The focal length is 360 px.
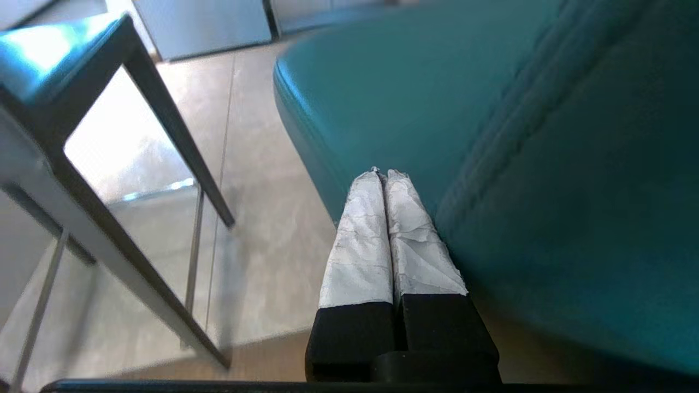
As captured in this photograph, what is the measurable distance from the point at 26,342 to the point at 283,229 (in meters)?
0.600

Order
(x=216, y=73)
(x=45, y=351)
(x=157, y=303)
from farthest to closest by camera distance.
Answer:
(x=216, y=73) → (x=45, y=351) → (x=157, y=303)

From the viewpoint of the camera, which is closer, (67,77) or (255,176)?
(67,77)

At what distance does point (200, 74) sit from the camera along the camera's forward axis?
6.218 feet

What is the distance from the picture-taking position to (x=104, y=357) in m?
0.807

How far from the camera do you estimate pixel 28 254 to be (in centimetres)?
101.1

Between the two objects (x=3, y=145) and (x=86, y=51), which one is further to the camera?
(x=86, y=51)

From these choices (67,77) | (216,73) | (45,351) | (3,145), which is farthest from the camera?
(216,73)

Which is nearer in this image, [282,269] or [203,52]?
[282,269]

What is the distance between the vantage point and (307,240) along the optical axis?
3.290 ft

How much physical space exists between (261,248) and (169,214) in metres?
0.377

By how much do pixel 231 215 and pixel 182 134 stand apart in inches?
12.28

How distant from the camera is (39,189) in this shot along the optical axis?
39.5 cm

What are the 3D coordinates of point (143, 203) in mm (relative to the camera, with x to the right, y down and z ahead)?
(-698, 5, 1186)

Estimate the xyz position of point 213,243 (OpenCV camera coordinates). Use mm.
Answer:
(-399, 122, 1030)

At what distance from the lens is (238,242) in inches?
40.44

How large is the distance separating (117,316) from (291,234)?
483 millimetres

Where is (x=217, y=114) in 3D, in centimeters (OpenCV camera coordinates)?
(-59.7, -38.8, 157.5)

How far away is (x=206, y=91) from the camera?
1743 millimetres

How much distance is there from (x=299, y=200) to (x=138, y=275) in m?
0.642

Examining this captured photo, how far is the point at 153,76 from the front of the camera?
2.341 ft

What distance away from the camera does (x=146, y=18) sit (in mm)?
1848

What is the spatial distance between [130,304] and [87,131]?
108.9 centimetres
